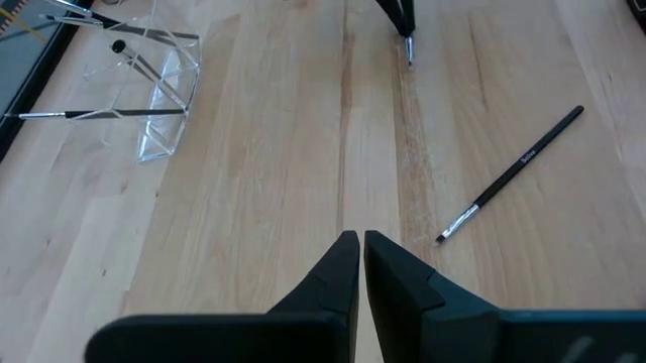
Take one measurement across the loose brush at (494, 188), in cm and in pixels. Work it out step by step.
True span ≈ 14.0 cm
Edge pixels: (437, 243), (581, 106)
Span in pixels = √((581 − 437)² + (243 − 106)²) = 199 px
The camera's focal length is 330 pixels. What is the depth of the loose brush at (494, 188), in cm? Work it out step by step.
Distance from the camera = focal length × true span ÷ span in pixels = 330 × 14.0 ÷ 199 = 23.2 cm
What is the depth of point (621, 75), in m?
0.228
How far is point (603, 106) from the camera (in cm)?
22.2
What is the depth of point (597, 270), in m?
0.183
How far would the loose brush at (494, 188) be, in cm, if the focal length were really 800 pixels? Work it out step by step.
Distance from the camera = focal length × true span ÷ span in pixels = 800 × 14.0 ÷ 199 = 56.3 cm
